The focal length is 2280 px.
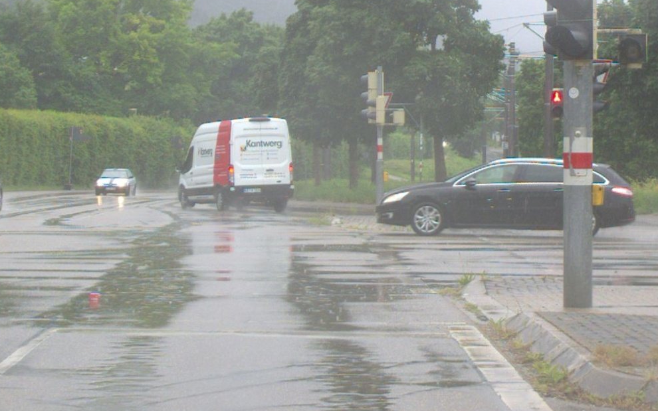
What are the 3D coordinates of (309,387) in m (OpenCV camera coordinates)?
(-0.12, 1.15, 14.43)

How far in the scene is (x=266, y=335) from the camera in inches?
703

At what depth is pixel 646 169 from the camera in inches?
554

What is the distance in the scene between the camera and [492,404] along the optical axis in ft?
46.1

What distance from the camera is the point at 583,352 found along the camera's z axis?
14.2 m

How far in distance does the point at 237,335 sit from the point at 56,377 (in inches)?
143

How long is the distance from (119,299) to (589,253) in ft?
31.1

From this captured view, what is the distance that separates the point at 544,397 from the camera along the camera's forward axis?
551 inches

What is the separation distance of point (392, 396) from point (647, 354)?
181cm

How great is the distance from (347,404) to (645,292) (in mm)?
1958

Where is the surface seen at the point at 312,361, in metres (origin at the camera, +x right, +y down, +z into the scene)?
(-0.11, 1.09, 15.98)

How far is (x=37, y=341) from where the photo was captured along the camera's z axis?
1751 cm

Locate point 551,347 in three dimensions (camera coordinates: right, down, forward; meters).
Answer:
(1.61, 1.03, 16.58)

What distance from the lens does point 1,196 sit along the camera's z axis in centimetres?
6613

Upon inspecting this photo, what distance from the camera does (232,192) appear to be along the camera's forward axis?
67.3 m

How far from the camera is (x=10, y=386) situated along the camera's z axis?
14.6m
